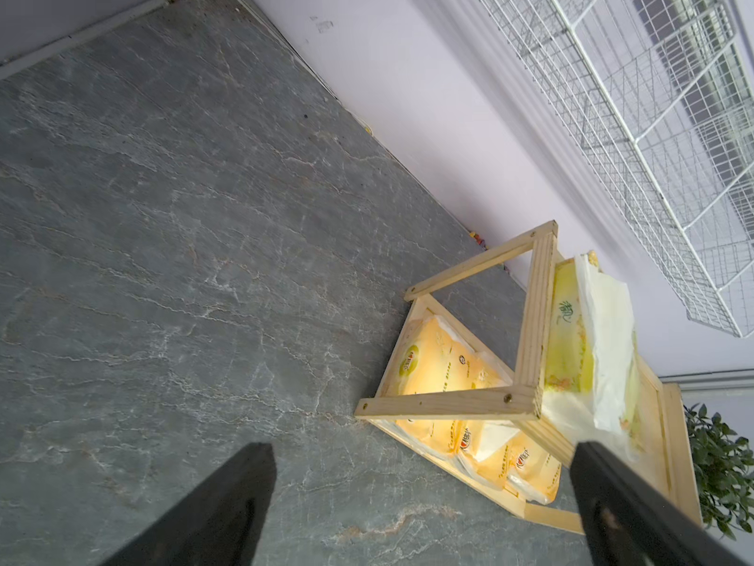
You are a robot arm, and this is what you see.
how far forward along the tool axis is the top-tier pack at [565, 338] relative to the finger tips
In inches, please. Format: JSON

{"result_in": 4.7}

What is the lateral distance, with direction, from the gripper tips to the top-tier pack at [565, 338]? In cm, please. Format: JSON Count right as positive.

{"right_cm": 10.3}

